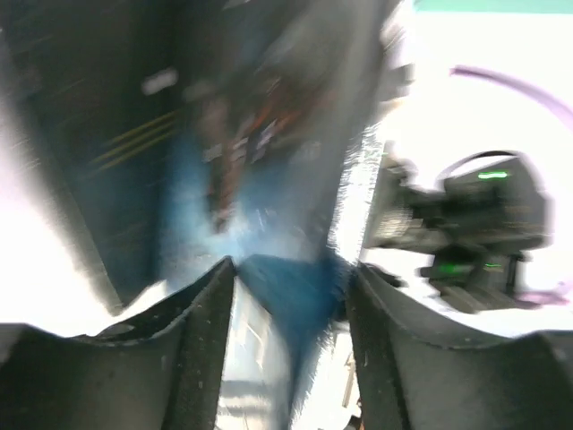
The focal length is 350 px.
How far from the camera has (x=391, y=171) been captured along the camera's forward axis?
271mm

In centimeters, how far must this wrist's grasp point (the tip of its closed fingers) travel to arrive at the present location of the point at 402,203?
16.5

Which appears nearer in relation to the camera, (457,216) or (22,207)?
(22,207)

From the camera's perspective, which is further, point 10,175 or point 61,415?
point 10,175

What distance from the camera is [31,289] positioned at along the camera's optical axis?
18.6 centimetres

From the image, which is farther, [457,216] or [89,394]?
[457,216]

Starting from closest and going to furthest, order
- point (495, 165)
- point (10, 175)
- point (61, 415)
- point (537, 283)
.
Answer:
point (61, 415), point (10, 175), point (495, 165), point (537, 283)

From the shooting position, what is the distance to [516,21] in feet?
1.187

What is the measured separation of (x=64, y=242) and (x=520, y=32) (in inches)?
18.00

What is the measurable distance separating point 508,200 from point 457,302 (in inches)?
4.85

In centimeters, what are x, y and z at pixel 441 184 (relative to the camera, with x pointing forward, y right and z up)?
(28.1, 12.1, 2.6)

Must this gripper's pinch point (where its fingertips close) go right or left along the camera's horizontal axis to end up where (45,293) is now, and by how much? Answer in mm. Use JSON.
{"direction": "left", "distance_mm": 136}

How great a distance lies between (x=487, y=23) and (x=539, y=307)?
0.299 meters

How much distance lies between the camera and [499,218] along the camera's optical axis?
9.75 inches

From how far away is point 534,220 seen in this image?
0.251m

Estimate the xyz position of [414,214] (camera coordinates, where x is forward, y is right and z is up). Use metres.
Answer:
(0.289, 0.101, 0.002)

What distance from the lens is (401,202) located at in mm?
283

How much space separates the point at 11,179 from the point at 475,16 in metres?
0.435

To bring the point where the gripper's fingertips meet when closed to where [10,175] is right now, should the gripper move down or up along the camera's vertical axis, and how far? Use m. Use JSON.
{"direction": "up", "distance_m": 0.038}

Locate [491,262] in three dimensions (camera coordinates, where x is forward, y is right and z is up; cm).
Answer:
(31.5, 18.1, -4.2)

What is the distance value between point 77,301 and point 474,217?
275 mm

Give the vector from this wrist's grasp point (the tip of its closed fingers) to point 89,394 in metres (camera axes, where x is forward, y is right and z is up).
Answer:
(-0.118, -0.016, 0.003)

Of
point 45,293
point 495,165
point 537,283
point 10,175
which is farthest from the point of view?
point 537,283

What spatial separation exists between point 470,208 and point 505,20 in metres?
0.244

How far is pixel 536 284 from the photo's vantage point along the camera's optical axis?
0.341 meters

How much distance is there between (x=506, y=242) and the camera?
10.77 inches

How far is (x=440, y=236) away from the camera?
29.9 cm
